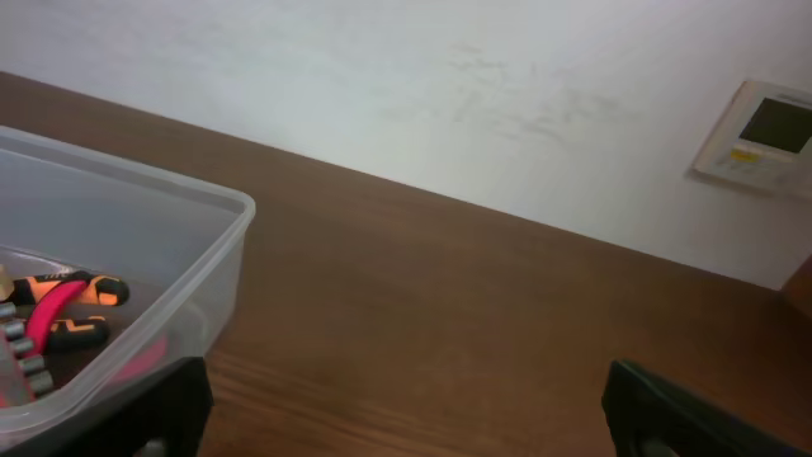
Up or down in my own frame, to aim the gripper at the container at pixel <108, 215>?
down
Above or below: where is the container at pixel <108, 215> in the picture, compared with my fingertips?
above
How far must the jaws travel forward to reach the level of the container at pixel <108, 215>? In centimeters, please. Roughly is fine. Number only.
20
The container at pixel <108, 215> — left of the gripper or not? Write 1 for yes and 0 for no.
1
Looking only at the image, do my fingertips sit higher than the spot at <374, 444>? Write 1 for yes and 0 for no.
1
